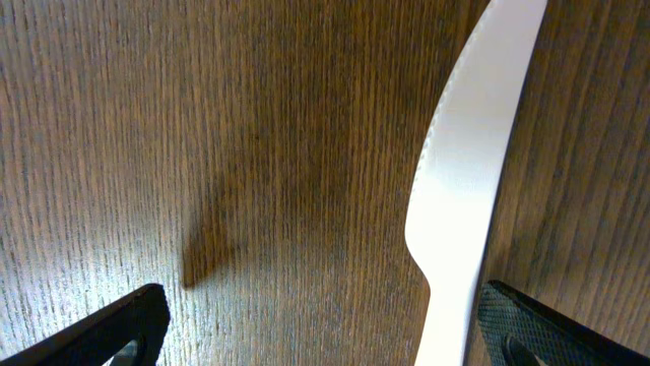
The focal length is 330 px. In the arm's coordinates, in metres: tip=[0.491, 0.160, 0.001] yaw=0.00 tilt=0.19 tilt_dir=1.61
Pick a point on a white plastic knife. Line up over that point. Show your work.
White plastic knife: at (467, 173)
Spot straight below the gripper: (322, 285)
Offset right in the image ≈ 0.040 m
Offset up in the image ≈ 0.036 m
Image right, in the arm's axes = (cos(yaw), sin(yaw)) = (cos(0.00), sin(0.00)) = (1.000, 0.000)
Image up, in the arm's axes = (-sin(yaw), cos(yaw)) = (0.000, 1.000)
Move = offset right * image right + offset up * image up = 0.040 * (1.000, 0.000) + 0.036 * (0.000, 1.000) = (0.040, 0.036) m
Goal = tip + move = (0.491, 0.160) + (0.040, 0.036) = (0.531, 0.196) m
Distance to move = sqrt(0.040^2 + 0.036^2) = 0.054 m
Lined up before moving (within 0.02 m)? 0.054 >= 0.02, so no
